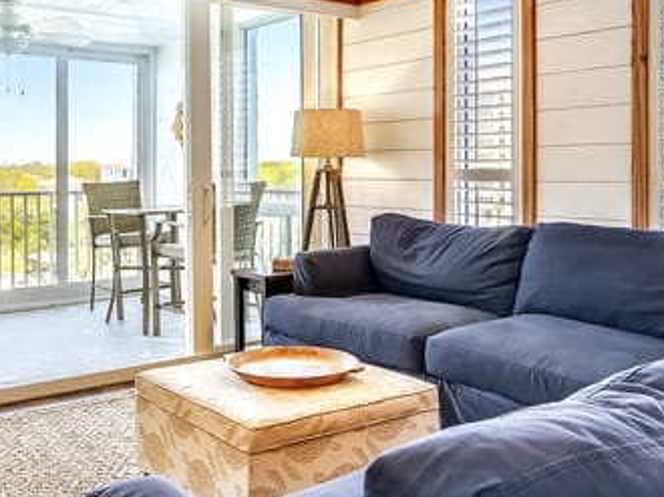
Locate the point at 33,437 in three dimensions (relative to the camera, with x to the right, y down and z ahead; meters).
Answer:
(-1.35, 0.85, 3.51)

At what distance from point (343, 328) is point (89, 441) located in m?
1.25

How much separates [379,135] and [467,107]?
2.48 ft

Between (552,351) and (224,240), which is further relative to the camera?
(224,240)

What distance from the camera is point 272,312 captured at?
413 centimetres

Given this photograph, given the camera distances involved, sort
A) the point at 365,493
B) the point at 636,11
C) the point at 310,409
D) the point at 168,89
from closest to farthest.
the point at 365,493
the point at 310,409
the point at 636,11
the point at 168,89

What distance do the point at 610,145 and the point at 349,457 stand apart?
2349 millimetres

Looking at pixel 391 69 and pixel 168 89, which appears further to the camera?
pixel 168 89

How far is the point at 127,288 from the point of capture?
642 cm

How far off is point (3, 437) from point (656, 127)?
335 cm

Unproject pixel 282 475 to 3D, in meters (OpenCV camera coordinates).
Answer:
(-0.15, 0.65, 2.28)

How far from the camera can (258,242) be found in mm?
5488

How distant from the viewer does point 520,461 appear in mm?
721

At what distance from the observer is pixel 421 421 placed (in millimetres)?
2608

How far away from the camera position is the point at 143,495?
3.78ft

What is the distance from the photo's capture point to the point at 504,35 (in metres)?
4.43

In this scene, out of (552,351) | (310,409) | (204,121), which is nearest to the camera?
(310,409)

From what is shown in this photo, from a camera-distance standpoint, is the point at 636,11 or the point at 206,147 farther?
the point at 206,147

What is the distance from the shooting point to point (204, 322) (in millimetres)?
4856

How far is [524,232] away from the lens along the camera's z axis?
3991 millimetres

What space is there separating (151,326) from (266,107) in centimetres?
178

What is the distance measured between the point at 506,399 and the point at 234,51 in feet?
9.67

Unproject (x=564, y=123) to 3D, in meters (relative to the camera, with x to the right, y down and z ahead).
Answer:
(1.21, -0.66, 4.17)
